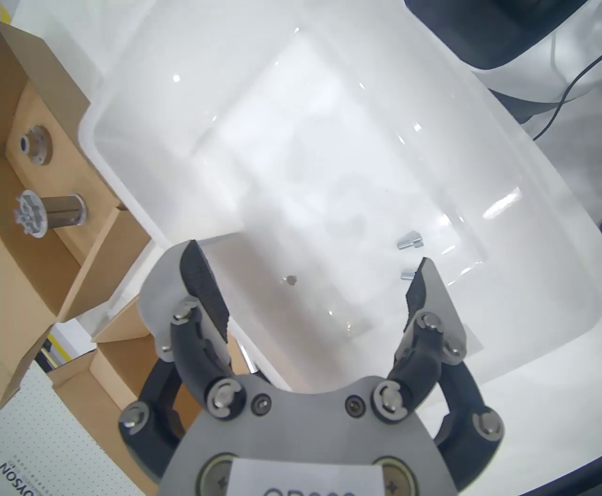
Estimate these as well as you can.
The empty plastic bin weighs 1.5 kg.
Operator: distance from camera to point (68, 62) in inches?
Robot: 9.6 inches
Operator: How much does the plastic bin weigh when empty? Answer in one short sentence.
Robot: The empty bin weighs 1.5 kg.
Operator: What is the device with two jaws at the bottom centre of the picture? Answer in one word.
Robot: Gripper
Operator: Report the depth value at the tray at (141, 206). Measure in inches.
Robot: 6.1 inches
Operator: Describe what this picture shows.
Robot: A two-fingered robot gripper is held over a big plastic bin with a few small metal parts in it, with open cardboard boxes to the left, one of them holding two metal parts.
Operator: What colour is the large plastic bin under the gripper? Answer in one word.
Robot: White
